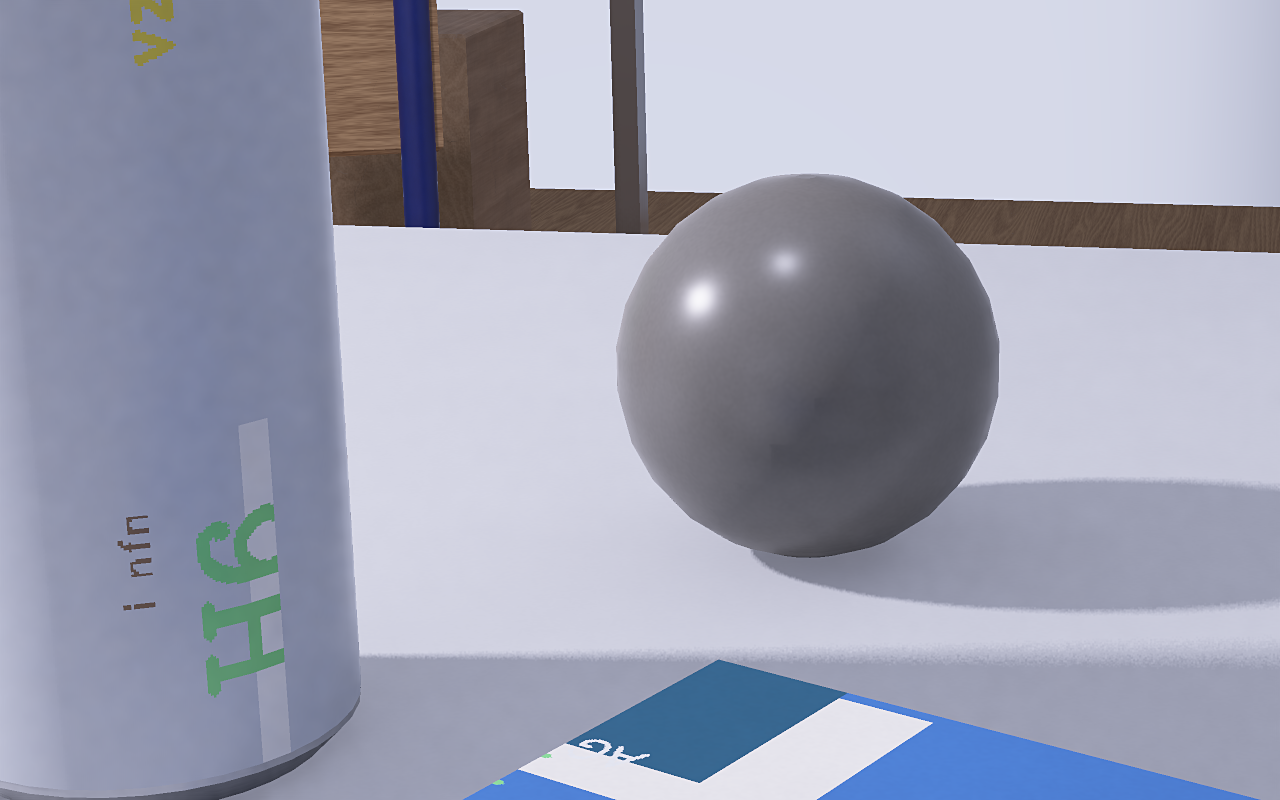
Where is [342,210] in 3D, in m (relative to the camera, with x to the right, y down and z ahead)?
(-0.368, -0.234, 3.008)

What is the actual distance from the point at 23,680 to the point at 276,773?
33 mm

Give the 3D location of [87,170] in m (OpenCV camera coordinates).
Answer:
(-0.059, -0.025, 0.261)

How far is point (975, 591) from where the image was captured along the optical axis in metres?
0.349

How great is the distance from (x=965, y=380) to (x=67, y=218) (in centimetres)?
13.5

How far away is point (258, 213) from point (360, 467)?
145 millimetres

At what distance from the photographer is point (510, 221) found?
3.113 metres

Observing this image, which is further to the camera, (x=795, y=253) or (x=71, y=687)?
(x=795, y=253)

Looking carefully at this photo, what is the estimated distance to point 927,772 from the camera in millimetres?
226

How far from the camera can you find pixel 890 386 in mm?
335

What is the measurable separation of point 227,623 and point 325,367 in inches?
1.27

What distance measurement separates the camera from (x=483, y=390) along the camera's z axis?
45.7 centimetres

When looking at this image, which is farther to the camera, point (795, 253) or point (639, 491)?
point (639, 491)

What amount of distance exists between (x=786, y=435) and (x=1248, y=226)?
421.8 cm

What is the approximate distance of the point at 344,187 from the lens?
2.998 metres

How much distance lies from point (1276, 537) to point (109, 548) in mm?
182

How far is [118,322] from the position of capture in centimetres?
26.6

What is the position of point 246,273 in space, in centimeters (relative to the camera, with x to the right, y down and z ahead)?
(-4.4, -1.4, 27.2)

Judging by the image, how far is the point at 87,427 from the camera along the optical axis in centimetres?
26.8

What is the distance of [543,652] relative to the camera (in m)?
0.331

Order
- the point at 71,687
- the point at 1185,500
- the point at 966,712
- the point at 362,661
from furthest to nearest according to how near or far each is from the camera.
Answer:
the point at 1185,500
the point at 362,661
the point at 966,712
the point at 71,687

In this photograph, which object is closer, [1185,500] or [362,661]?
[362,661]

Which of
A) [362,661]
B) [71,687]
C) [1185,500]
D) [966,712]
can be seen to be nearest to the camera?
[71,687]
